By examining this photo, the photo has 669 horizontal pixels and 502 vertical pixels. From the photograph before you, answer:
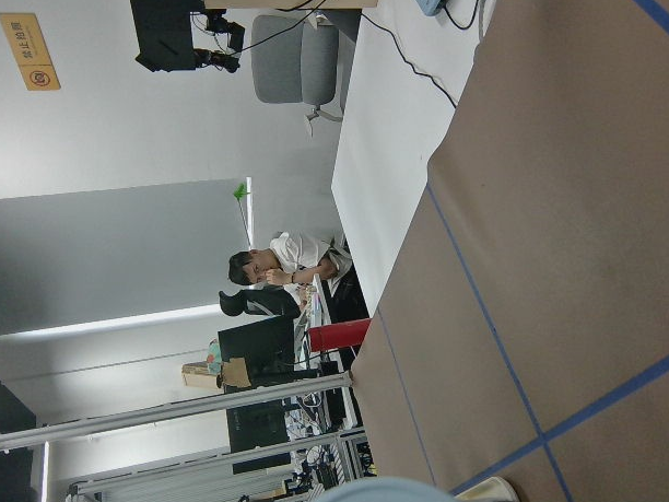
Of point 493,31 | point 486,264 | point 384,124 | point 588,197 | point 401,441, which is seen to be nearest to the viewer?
point 588,197

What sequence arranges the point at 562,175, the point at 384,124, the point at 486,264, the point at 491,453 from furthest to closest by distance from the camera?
the point at 384,124 → the point at 491,453 → the point at 486,264 → the point at 562,175

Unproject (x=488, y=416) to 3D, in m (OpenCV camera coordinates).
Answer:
(0.213, 0.229, 0.700)

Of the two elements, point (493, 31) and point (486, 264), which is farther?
point (486, 264)

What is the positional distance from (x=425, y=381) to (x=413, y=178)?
0.438 m

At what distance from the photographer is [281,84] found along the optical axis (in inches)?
103.28

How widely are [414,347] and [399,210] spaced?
1.264 ft

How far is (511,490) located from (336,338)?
2.321 ft

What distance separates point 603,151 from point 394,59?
0.776m

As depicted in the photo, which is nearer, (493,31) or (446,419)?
(493,31)

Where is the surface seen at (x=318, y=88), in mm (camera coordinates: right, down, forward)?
(-83, -852, 2628)

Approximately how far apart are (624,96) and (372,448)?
1116mm

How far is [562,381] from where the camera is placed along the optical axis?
0.533 meters

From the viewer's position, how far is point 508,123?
0.565m

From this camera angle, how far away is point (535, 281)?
21.90 inches

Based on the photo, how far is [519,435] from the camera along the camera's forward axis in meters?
0.626

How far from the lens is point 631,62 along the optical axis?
0.398 meters

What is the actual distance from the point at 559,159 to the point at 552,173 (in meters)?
0.017

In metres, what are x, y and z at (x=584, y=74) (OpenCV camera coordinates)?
(0.224, -0.158, 0.447)

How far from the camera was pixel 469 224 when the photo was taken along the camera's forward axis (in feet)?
2.236

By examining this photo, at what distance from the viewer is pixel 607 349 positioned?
1.523 feet

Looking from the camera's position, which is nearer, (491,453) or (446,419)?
(491,453)

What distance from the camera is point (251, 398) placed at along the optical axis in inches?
52.88
